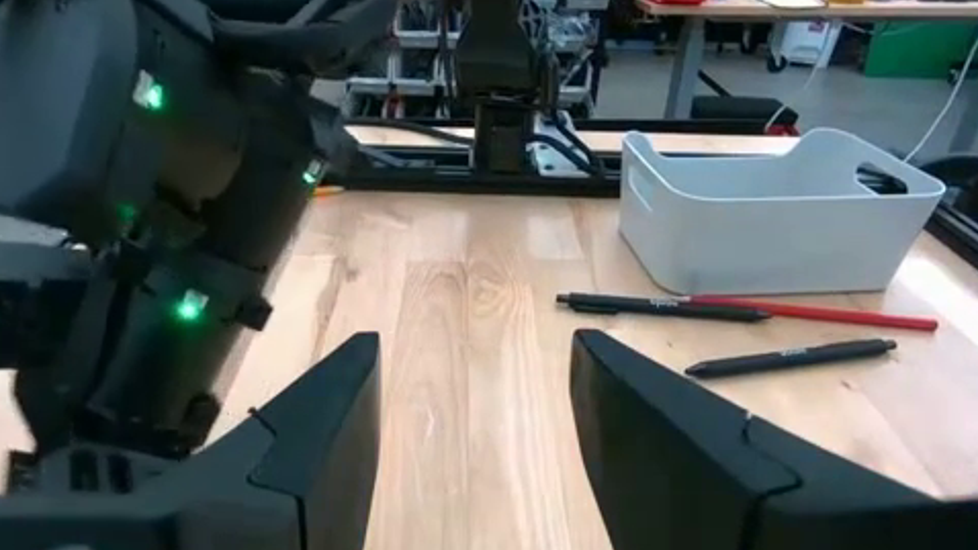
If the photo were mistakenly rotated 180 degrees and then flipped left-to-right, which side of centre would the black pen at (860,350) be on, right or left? right
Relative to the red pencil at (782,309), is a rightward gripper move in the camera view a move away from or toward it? toward
